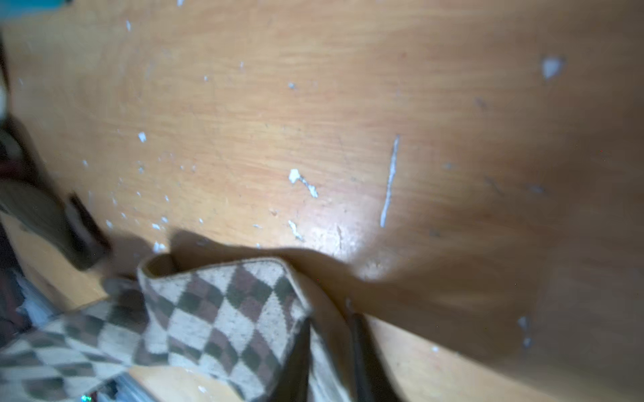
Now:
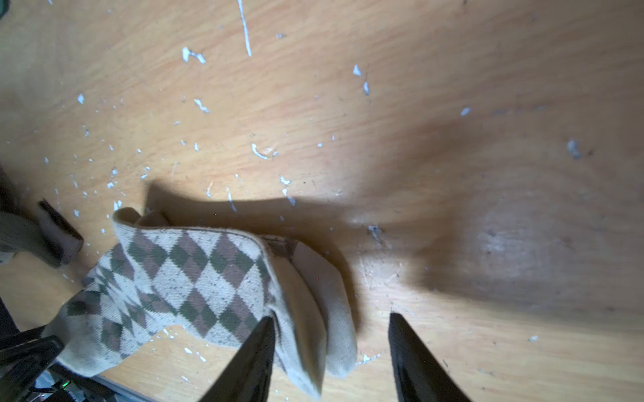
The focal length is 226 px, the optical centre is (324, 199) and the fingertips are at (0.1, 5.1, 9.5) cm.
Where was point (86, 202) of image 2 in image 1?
[123, 222]
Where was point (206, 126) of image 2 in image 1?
[292, 248]
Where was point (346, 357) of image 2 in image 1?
out of view
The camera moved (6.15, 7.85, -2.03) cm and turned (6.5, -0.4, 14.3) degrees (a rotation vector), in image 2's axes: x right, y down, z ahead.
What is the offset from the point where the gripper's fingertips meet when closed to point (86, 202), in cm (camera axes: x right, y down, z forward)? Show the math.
In image 1: (123, 222)
Lens distortion: small
Without the rotation = (123, 222) rotated by (-6.5, 0.4, -14.3) degrees = (135, 298)
Disparity in y = 298 - 202 = 96 px
Pixels from centre = 298 - 199 = 99 px
Depth = (focal length · move down - pixels from centre · move ahead) / disparity = (226 · 7.85 - 99 · (-2.03)) / 96 = (1774.1 - (-200.97)) / 96 = 1975.07 / 96 = 20.6 cm
Right of the camera = (x - centre x) · depth / focal length = (86 - 324) · 20.6 / 226 = -21.7 cm
Down from the camera = (y - centre y) · depth / focal length = (202 - 199) · 20.6 / 226 = 0.3 cm
Offset = (right, down, depth) - fingertips = (-21.7, 0.3, 20.6) - (0.1, 5.1, 9.5) = (-21.8, -4.8, 11.1) cm
Between the fingers? no
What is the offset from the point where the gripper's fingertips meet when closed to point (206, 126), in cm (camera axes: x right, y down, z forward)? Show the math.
In image 1: (292, 248)
Lens distortion: small
Without the rotation = (292, 248) rotated by (-6.5, 0.4, -14.3) degrees = (309, 282)
Disparity in y = 282 - 126 = 156 px
Pixels from centre = 282 - 199 = 83 px
Depth = (focal length · move down - pixels from centre · move ahead) / disparity = (226 · 7.85 - 83 · (-2.03)) / 156 = (1774.1 - (-168.49)) / 156 = 1942.59 / 156 = 12.5 cm
Right of the camera ≈ -6.6 cm
Down from the camera ≈ -3.8 cm
Offset = (right, down, depth) - fingertips = (-6.6, -3.8, 12.5) - (0.1, 5.1, 9.5) = (-6.7, -8.9, 3.0) cm
Between the fingers? no
